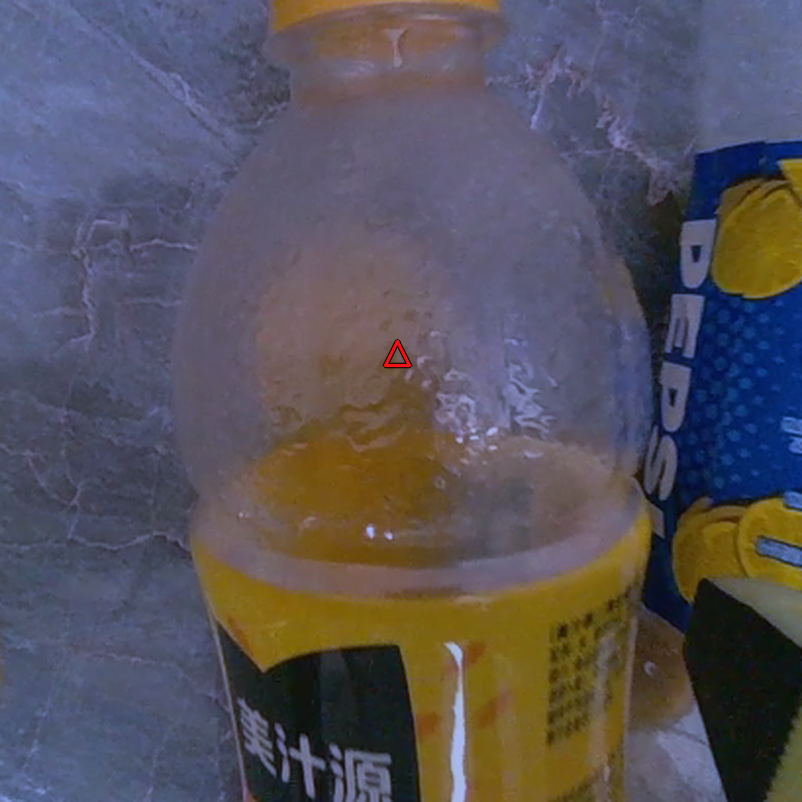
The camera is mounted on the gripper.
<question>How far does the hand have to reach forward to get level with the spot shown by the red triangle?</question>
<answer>0.8 centimetres</answer>
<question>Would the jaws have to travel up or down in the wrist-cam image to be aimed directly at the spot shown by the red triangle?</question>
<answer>up</answer>
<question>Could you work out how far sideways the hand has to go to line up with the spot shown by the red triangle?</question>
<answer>0.6 centimetres to the right</answer>
